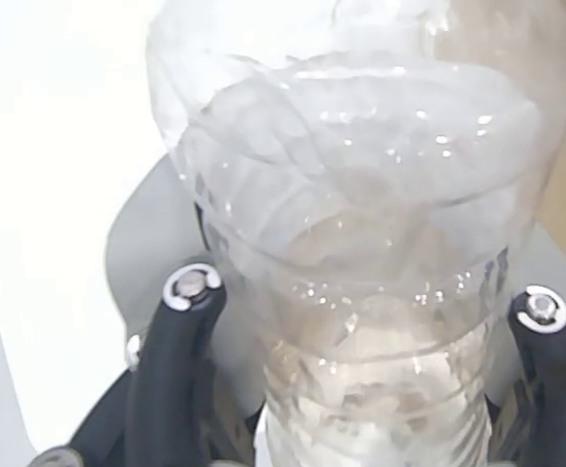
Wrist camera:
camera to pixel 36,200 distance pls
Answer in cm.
45.1 centimeters.
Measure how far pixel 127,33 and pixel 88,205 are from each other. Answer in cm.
15.1 centimeters.
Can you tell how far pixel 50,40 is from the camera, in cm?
43.9 centimeters.
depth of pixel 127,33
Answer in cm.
43.1 centimeters.
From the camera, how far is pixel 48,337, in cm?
45.8 centimeters.
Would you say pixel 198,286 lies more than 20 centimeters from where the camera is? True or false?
False.
